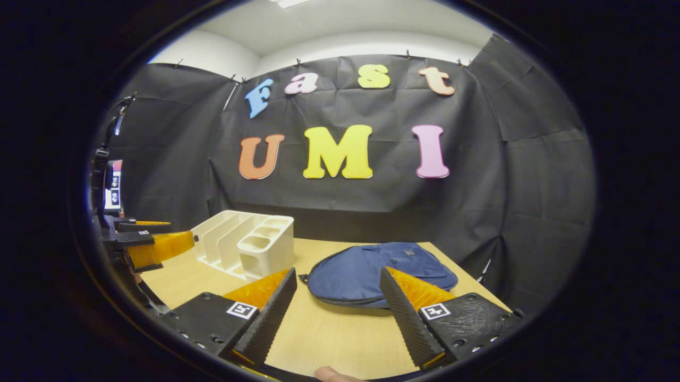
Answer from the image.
Checking: how far is point (362, 262) from my camera right now, in inches? Leave out the unit. 17.4
What's the distance from my viewpoint to point (358, 107), in inches? Leave out the unit. 31.7
Which has the lower depth value, point (453, 131) or point (330, 90)? point (453, 131)
Is point (311, 109) further away from the camera than point (374, 302)? Answer yes or no. yes
How far is point (268, 164) from me, looking through this camera, in inches? Leave out the unit. 34.5
Tell me the distance between point (453, 131) and point (311, 109). In inches, please. Leave out the unit. 31.4
